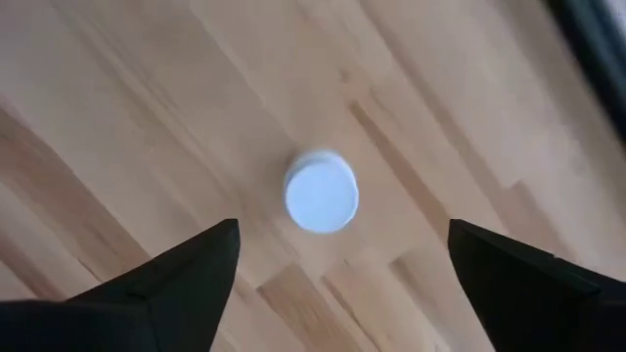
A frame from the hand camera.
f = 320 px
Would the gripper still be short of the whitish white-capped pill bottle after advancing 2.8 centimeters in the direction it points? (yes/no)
yes
